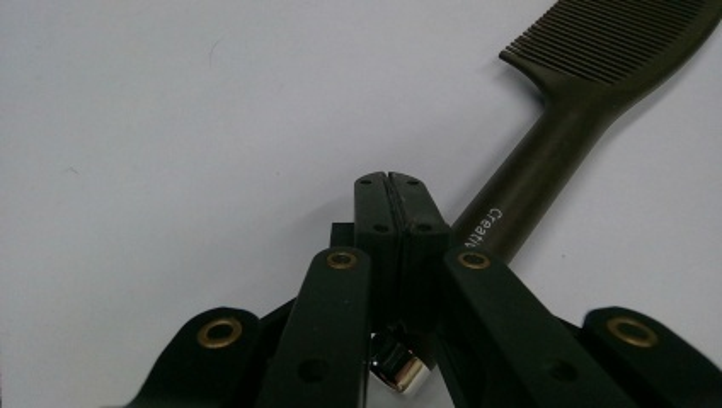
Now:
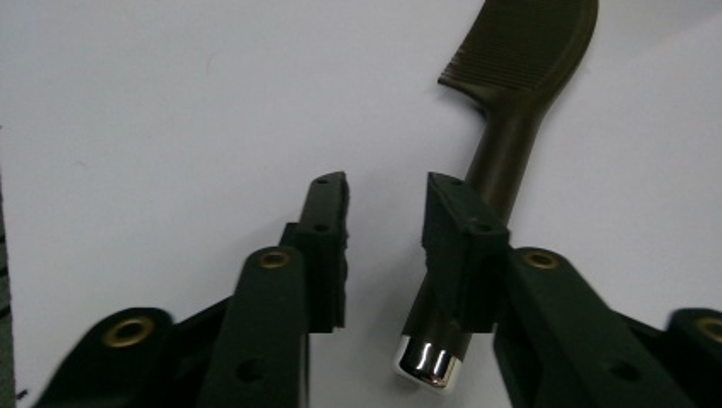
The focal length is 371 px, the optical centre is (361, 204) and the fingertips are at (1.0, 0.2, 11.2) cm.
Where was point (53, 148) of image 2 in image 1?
[44, 153]
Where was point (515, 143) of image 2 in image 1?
[565, 144]
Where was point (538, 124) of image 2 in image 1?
[608, 124]
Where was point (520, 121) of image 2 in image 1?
[580, 119]
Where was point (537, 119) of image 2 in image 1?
[606, 119]
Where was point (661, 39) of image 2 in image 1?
out of view
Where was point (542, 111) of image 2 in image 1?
[618, 110]
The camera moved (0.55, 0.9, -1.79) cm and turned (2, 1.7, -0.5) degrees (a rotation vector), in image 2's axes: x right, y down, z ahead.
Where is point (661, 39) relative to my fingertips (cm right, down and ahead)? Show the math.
In image 1: out of view, so can't triangulate
Depth ≈ 16.5 cm
Right of the camera ≈ 13.5 cm
Down from the camera ≈ -7.4 cm
Offset = (right, down, depth) − fingertips = (13.5, -7.4, 16.5) − (1.0, 0.2, 11.2) = (12.5, -7.6, 5.3) cm
Between the fingers? no
